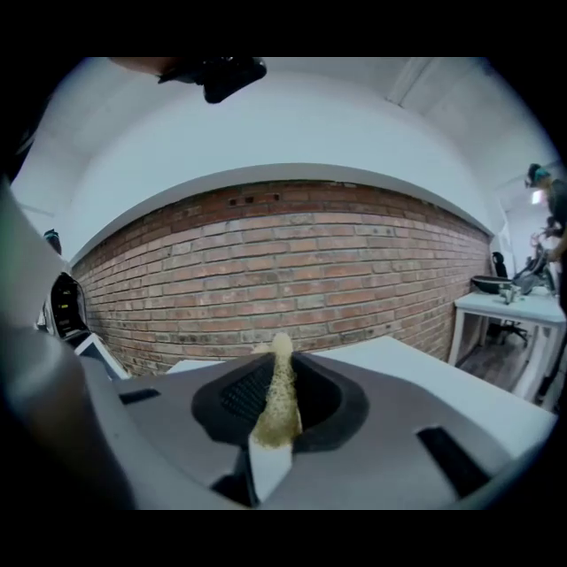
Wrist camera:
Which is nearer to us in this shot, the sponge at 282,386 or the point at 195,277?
The sponge at 282,386.
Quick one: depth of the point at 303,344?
53.0 centimeters.
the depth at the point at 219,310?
51.5 centimeters.
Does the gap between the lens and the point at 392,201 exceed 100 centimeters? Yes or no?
No.
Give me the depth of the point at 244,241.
51.8 centimeters.
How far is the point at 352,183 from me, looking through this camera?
53.0 centimeters.
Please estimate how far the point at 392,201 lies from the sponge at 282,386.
91.7 centimeters.
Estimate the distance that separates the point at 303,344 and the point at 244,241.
49.2 centimeters.
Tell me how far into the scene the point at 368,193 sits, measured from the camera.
53.6 centimeters.
